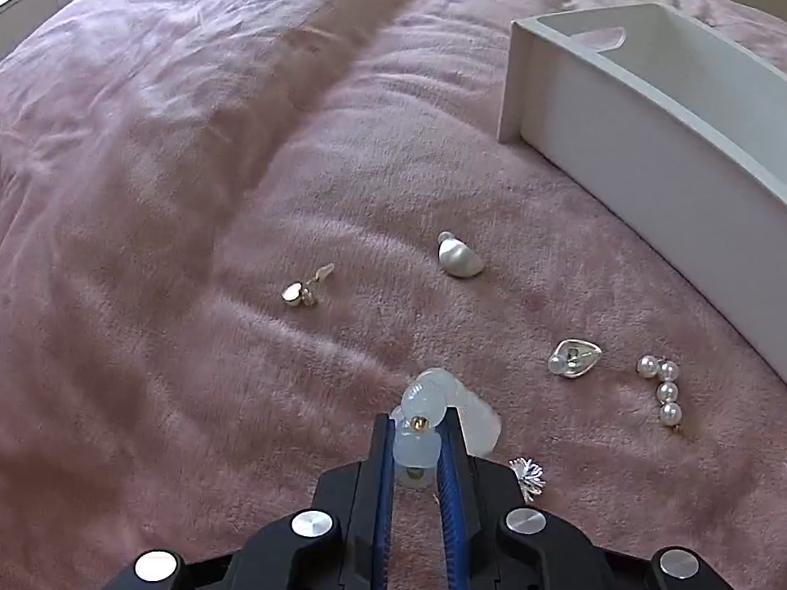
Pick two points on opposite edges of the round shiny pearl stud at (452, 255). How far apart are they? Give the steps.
True size ≈ 2.7 cm
Opposite edges: (438, 244), (476, 275)
Size in pixels = √((476 − 438)² + (275 − 244)²) = 49 px
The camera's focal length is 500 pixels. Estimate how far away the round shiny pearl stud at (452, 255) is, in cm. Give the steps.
Depth = focal length × true size / size in pixels = 500 × 2.7 / 49 = 27.6 cm
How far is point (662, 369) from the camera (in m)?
0.240
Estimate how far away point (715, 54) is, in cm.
31.4
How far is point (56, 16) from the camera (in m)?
0.726
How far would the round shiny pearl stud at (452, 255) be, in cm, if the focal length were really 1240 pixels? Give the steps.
Depth = focal length × true size / size in pixels = 1240 × 2.7 / 49 = 68.3 cm
